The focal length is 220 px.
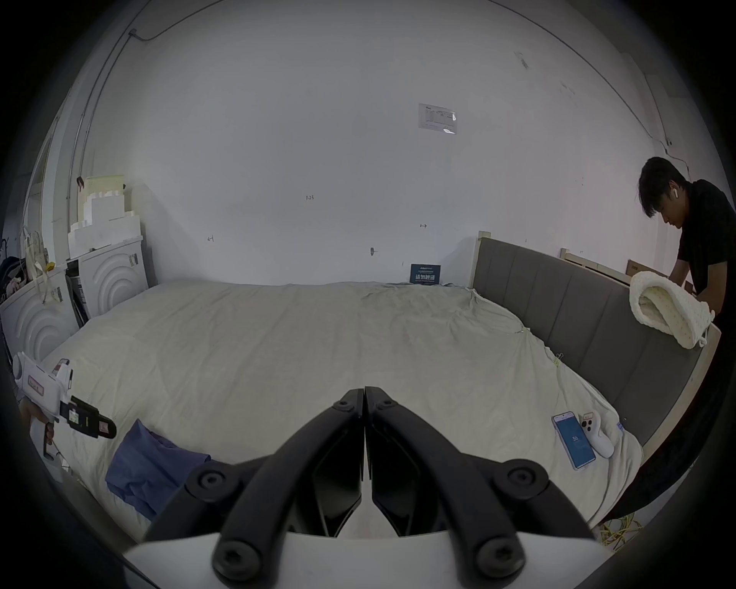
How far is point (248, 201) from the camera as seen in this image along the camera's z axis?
1.02 meters

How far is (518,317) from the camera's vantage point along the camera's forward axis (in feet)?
2.38

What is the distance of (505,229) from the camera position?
1.15m

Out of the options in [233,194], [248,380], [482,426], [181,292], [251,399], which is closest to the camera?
[482,426]

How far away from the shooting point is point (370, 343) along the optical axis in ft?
2.09

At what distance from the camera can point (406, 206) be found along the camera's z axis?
1093 mm

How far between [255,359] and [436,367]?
1.598 ft

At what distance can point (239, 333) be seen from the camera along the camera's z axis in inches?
24.85

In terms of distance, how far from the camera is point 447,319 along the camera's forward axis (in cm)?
77.4

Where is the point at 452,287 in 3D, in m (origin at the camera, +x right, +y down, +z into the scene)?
(0.447, -0.039, 1.112)

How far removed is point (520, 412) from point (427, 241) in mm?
979

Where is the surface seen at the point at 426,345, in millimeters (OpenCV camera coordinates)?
(174, 152, 627)

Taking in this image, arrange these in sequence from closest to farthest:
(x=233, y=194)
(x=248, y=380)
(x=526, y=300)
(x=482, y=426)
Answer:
(x=482, y=426), (x=248, y=380), (x=526, y=300), (x=233, y=194)

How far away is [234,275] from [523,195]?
188.5 centimetres

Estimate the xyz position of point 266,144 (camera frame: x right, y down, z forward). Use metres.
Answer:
(-0.558, -0.818, 0.918)

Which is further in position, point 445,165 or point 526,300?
point 445,165

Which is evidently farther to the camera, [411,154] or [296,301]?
[411,154]

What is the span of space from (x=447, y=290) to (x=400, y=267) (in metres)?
0.30

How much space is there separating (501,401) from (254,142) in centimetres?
152.1

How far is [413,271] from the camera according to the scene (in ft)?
4.01

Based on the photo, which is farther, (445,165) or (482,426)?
(445,165)

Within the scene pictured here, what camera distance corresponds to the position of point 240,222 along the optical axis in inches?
41.77
